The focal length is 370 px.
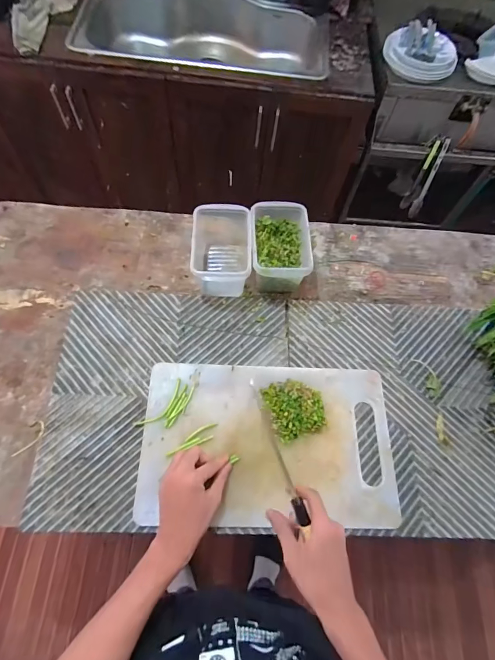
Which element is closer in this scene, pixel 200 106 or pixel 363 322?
pixel 363 322

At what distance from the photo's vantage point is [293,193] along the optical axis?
4.574 feet

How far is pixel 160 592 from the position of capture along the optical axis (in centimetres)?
44.0

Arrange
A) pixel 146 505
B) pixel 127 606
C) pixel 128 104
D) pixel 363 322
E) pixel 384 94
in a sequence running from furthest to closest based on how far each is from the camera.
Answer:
pixel 128 104
pixel 384 94
pixel 363 322
pixel 146 505
pixel 127 606

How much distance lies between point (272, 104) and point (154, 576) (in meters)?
1.27

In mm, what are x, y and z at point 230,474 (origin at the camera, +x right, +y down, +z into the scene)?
(-26, 222, 570)

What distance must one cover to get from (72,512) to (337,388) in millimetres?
457

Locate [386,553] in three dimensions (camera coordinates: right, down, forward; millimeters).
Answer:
(497, 804, 1327)

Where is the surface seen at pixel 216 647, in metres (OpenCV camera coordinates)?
(-0.033, 0.334, 0.389)

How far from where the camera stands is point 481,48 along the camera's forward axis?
1.10 meters

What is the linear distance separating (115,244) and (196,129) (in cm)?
78.9

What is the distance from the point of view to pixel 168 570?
0.45 m

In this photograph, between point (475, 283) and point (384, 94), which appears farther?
point (384, 94)

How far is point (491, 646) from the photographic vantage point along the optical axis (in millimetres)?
1306

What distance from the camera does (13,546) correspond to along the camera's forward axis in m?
1.30

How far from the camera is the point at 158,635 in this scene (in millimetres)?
434

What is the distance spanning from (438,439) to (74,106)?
1.45 meters

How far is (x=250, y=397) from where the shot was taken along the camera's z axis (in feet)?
2.04

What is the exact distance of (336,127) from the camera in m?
1.18

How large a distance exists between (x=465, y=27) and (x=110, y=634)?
5.965 ft

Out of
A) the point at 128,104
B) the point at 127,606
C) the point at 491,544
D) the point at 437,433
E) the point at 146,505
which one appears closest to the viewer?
the point at 127,606

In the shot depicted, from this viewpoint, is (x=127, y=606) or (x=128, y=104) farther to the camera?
(x=128, y=104)

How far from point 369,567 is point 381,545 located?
0.09 meters
